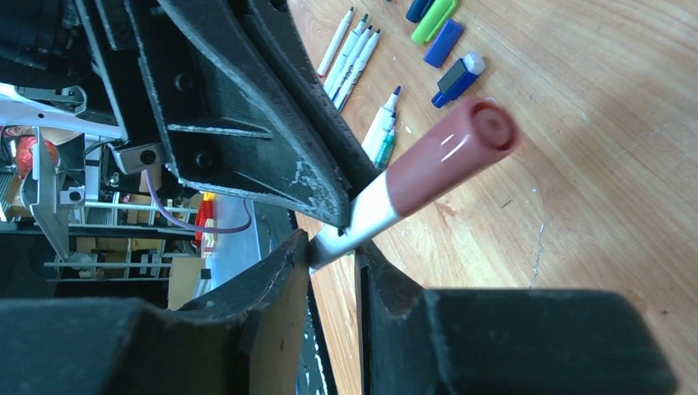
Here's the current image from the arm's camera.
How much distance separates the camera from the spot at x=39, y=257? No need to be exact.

It's 401 cm away.

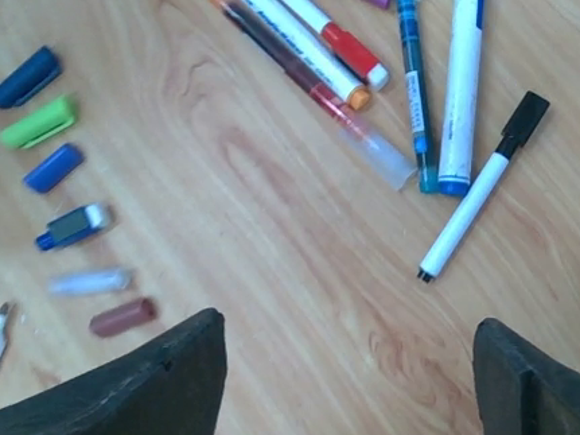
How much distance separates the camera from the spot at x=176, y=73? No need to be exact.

It's 32 cm away.

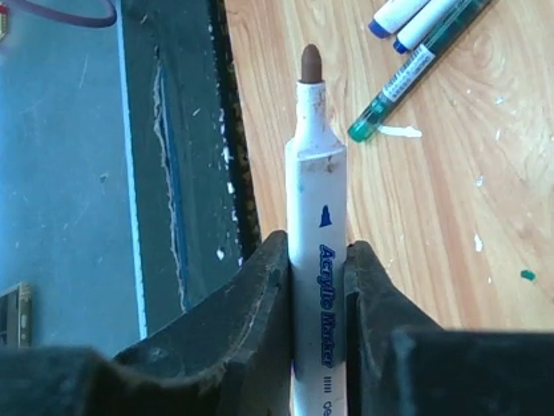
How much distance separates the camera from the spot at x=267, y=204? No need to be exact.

It's 34 cm away.

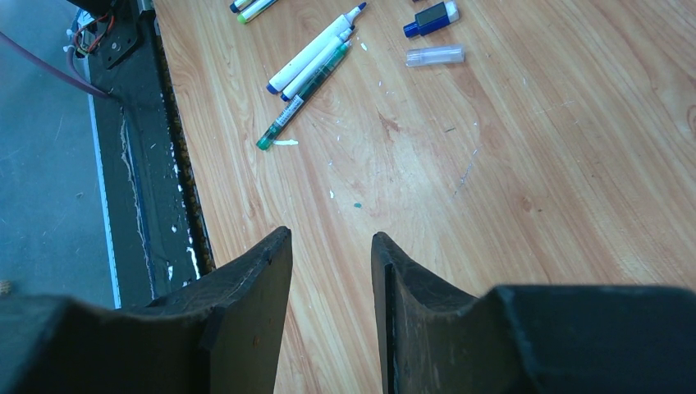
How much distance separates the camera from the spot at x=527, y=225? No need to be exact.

It's 22 cm away.

